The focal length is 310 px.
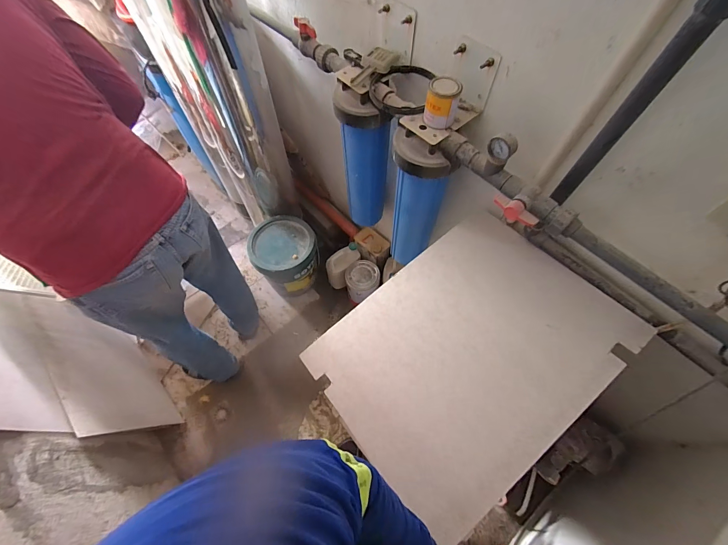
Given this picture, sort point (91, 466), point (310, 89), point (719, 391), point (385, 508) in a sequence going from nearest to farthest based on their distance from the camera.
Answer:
point (385, 508) < point (719, 391) < point (91, 466) < point (310, 89)

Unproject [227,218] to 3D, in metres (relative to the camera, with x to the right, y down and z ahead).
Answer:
(-0.850, -0.336, 1.941)

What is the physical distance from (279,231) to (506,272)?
103.5 centimetres

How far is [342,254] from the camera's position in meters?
1.581

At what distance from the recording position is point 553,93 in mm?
618

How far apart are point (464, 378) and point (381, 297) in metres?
0.271

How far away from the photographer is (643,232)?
2.286 ft

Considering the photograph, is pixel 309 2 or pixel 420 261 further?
pixel 309 2

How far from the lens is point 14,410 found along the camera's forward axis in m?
0.817

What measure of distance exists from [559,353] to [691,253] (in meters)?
0.298

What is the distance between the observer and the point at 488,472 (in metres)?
0.605

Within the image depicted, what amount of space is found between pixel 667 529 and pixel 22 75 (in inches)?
63.64

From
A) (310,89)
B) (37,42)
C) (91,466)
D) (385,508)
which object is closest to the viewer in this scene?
(385,508)

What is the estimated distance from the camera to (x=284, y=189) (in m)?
1.501

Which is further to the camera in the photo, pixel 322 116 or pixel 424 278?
pixel 322 116

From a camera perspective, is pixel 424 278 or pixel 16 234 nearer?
pixel 16 234

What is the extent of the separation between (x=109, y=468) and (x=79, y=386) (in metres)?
0.305

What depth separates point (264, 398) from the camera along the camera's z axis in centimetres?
144.1

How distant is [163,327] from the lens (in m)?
0.979

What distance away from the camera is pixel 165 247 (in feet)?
2.374

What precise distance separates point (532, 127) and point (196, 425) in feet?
5.429

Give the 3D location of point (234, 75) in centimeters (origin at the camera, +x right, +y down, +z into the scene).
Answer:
(-42.0, -64.0, 101.4)

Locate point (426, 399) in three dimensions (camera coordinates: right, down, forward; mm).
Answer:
(140, 284, 697)
